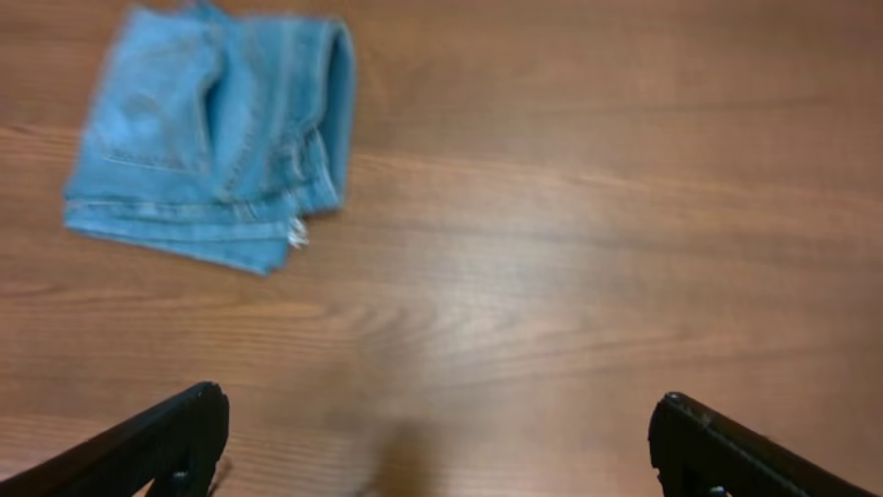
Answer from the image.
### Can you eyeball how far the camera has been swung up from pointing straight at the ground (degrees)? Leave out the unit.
11

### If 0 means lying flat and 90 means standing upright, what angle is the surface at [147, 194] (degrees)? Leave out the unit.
8

